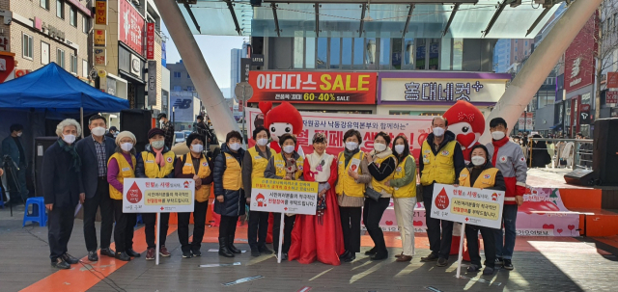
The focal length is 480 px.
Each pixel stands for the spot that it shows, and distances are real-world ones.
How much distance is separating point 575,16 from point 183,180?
304 inches

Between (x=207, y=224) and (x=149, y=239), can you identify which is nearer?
(x=149, y=239)

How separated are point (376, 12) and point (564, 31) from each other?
3.92 meters

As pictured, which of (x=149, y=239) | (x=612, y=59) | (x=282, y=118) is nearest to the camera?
(x=149, y=239)

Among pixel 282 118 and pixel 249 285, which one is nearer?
pixel 249 285

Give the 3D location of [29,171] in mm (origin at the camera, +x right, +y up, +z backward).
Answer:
(-6638, -596, -11305)

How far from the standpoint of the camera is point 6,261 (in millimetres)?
6086

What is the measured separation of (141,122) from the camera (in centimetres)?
1042

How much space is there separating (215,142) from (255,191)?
1055 cm

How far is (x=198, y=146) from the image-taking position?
6.23 meters

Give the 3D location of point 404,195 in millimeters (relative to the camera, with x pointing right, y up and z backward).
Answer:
(1249, -647, -6254)

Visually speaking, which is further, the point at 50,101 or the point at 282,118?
the point at 50,101

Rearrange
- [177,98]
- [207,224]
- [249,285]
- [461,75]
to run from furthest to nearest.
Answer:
[177,98], [461,75], [207,224], [249,285]

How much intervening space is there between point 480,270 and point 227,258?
328cm

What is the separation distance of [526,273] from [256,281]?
3.37 metres

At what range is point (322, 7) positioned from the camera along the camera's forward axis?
1060 cm

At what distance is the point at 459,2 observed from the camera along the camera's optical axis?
32.2 feet

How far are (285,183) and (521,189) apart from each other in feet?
9.73

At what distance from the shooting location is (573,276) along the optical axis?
586 cm

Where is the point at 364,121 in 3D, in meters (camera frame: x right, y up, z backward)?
(1.08, 0.47, -9.29)

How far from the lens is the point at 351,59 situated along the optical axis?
2259cm

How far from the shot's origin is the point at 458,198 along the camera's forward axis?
573 centimetres

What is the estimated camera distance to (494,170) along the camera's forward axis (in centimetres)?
576
